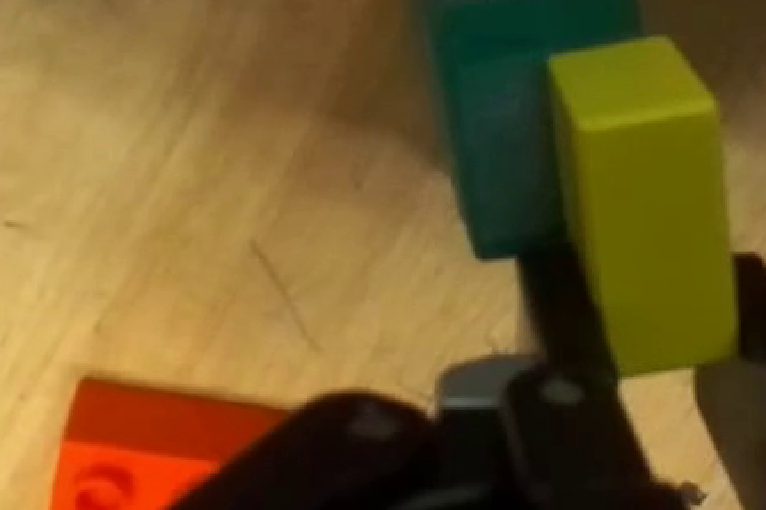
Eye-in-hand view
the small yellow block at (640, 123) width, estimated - 0.7 inches
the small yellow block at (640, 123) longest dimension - 1.6 inches
